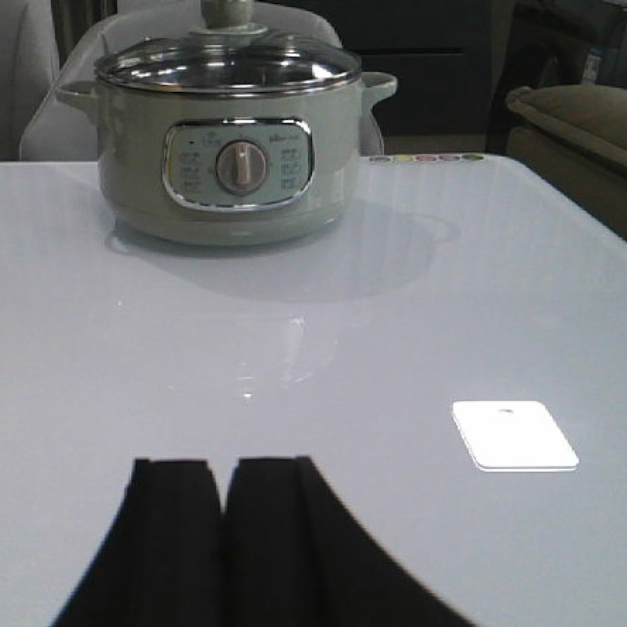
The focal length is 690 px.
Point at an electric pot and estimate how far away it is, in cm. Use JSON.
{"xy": [228, 123], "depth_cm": 53.4}
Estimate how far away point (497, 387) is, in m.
0.431
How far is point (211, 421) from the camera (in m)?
0.401
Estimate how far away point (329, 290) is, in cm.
55.0
